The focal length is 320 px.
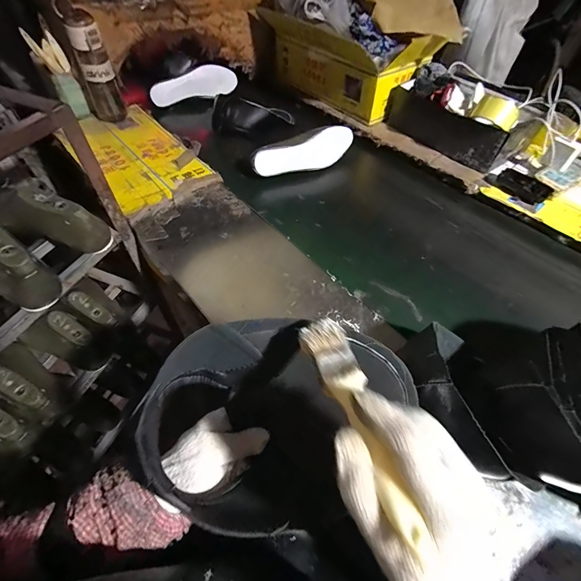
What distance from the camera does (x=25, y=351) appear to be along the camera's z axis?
24.99 inches

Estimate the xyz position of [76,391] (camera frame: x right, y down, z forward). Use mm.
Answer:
(-417, 197, 621)

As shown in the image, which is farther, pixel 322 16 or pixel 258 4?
pixel 258 4

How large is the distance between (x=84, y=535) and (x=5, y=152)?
43.3 centimetres

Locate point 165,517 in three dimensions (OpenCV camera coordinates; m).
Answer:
(-0.122, 0.221, 0.310)

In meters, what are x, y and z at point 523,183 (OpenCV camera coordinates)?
(0.521, -0.240, 0.713)

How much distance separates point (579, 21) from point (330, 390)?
2468 millimetres

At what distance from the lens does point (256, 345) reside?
324 millimetres

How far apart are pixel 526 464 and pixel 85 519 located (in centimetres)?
46.7

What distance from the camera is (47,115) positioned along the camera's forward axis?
0.422 metres

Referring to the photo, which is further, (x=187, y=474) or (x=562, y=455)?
(x=562, y=455)

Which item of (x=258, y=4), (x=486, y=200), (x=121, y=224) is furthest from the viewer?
(x=258, y=4)

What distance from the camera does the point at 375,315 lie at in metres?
0.530

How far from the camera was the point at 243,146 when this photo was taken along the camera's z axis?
0.910 m

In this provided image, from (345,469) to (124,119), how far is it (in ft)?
3.312

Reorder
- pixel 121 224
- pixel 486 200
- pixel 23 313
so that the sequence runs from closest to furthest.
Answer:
pixel 23 313 < pixel 121 224 < pixel 486 200

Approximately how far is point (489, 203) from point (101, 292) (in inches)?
35.77

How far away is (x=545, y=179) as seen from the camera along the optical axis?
0.705 metres

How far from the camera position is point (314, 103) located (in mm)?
995

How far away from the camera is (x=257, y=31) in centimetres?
103.1

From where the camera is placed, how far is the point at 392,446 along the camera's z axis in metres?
0.192

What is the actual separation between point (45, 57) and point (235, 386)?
0.933m

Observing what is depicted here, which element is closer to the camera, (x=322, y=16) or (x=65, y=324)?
(x=65, y=324)
